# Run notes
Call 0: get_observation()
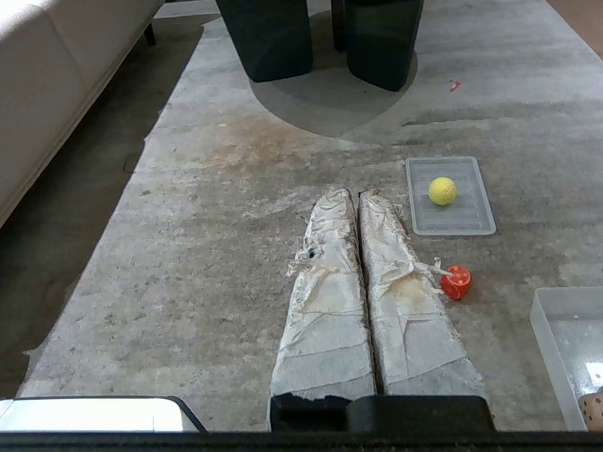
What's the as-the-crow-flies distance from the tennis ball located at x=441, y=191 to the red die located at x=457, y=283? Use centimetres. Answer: 25.1 centimetres.
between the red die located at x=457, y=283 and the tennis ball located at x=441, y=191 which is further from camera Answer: The tennis ball.
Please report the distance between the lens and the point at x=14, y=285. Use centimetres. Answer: 97.3 centimetres.
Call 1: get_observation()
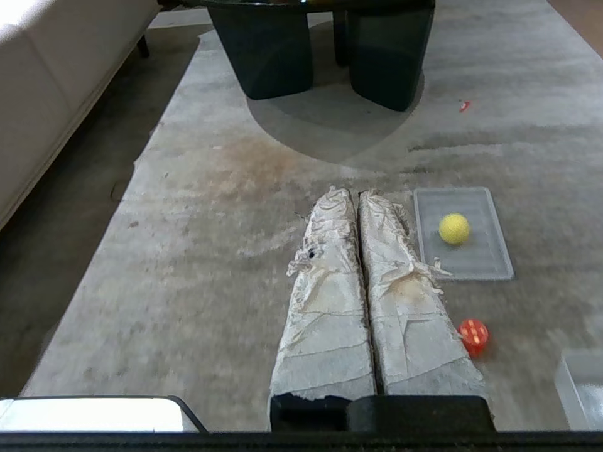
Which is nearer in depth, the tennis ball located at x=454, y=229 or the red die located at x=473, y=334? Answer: The red die.
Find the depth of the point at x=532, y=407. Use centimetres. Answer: 64.7 centimetres.
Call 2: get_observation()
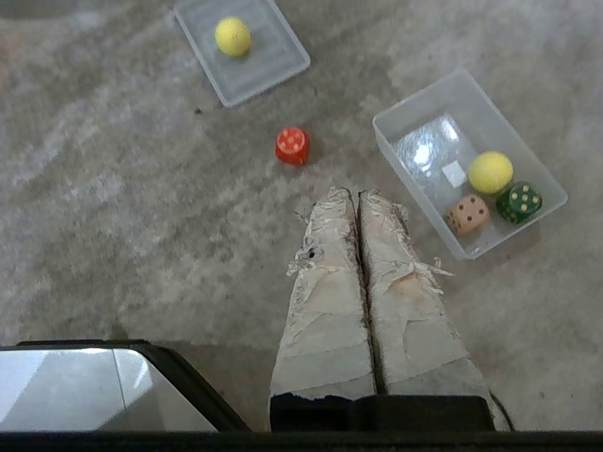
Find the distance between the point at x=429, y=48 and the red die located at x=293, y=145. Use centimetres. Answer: 33.1 centimetres.
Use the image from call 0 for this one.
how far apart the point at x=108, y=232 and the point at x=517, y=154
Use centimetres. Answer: 109.1 centimetres.
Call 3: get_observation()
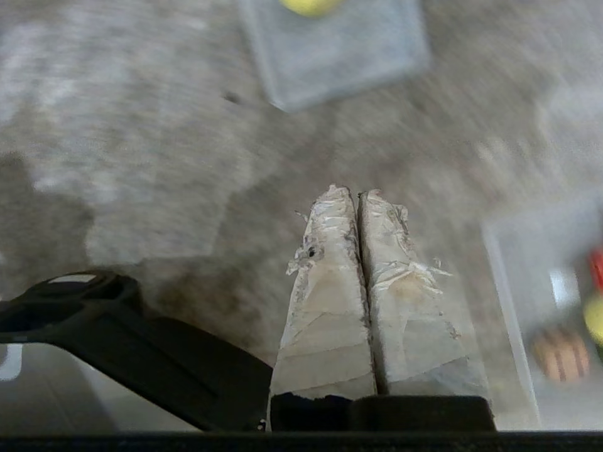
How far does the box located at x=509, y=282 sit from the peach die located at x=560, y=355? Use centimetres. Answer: 10.2 centimetres.
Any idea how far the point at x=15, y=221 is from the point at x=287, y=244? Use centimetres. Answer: 36.8 centimetres.
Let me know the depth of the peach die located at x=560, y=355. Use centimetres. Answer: 46.9 centimetres.
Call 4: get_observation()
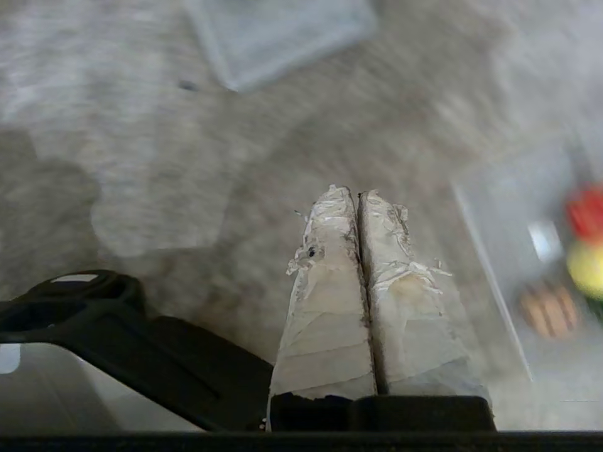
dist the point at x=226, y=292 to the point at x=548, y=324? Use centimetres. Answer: 40.1 centimetres.
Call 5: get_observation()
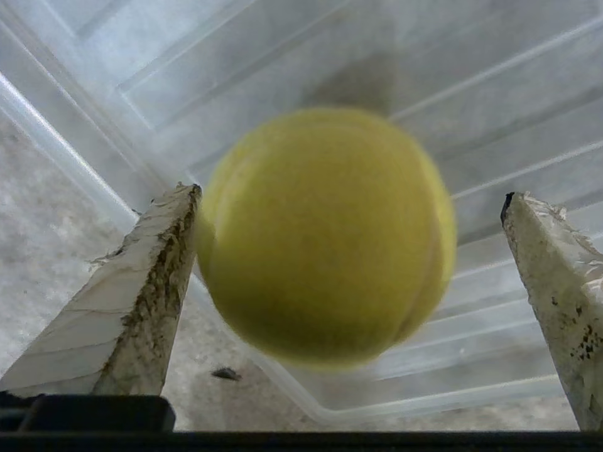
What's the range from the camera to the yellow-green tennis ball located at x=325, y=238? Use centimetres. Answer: 9.0 centimetres.
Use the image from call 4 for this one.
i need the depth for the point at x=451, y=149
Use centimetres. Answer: 47.5 centimetres.
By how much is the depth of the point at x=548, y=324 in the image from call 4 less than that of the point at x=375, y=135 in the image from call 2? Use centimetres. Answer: 21.5 centimetres.
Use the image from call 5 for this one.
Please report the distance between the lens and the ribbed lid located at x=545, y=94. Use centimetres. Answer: 11.2 centimetres.
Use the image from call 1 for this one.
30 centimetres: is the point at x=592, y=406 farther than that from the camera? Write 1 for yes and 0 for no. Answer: 1
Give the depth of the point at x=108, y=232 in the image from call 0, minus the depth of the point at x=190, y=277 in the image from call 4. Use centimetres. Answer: 50.6 centimetres.
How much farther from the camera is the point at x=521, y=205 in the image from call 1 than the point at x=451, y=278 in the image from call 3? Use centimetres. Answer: 42.6 centimetres.
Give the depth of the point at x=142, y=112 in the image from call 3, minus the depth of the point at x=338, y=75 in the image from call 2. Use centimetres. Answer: -24.4 centimetres.
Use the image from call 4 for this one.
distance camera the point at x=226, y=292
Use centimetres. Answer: 54.7 centimetres.
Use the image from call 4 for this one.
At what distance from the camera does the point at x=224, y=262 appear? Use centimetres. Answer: 53.7 centimetres.
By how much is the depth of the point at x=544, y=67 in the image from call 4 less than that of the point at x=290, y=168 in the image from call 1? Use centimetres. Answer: 68.9 centimetres.
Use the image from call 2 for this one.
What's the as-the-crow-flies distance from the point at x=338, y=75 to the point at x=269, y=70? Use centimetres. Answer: 13.3 centimetres.
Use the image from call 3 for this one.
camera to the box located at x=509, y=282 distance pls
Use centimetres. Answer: 50.1 centimetres.
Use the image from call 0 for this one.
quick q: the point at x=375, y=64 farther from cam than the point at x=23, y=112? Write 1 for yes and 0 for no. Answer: 1
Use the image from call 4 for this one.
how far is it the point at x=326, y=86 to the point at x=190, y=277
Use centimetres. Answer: 30.2 centimetres.
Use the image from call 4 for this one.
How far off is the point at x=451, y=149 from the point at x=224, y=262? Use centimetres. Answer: 31.8 centimetres.
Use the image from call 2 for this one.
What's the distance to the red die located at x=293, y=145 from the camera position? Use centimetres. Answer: 66.8 centimetres.
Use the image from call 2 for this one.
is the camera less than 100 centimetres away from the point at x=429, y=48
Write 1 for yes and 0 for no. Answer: 1
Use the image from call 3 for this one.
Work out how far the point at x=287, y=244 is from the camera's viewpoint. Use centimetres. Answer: 52.3 centimetres.
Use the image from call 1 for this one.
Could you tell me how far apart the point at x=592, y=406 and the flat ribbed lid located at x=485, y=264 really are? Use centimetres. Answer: 30.9 centimetres.
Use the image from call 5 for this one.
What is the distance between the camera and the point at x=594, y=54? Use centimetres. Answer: 10.4 centimetres.
